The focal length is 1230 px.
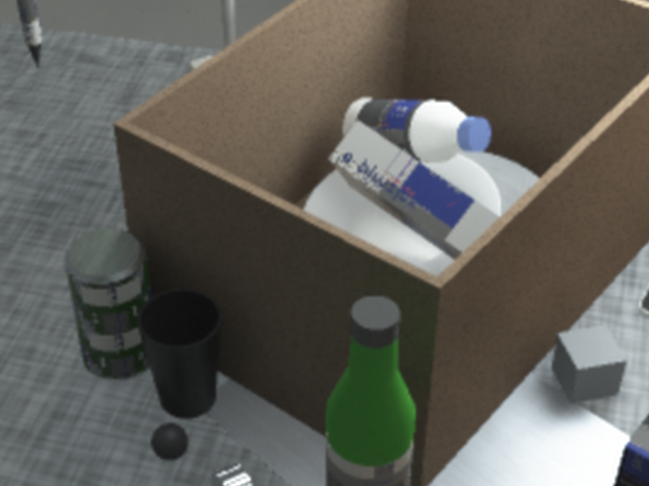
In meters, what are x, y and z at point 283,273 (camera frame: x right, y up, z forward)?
(-0.031, -0.023, 0.909)

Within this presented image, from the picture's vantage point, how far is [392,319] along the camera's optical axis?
77.0 centimetres

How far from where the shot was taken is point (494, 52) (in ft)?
3.914

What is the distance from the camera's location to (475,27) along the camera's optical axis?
46.92 inches

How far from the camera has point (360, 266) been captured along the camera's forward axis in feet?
2.779

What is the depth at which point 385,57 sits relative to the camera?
1234mm

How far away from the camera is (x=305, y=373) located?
3.159 feet

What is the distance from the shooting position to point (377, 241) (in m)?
1.127

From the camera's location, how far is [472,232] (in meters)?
0.979

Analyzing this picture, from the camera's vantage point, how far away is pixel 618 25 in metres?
1.094

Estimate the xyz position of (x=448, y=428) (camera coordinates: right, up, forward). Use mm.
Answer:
(93, -141, 941)

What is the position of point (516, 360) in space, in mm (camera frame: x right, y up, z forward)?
(154, -95, 1005)
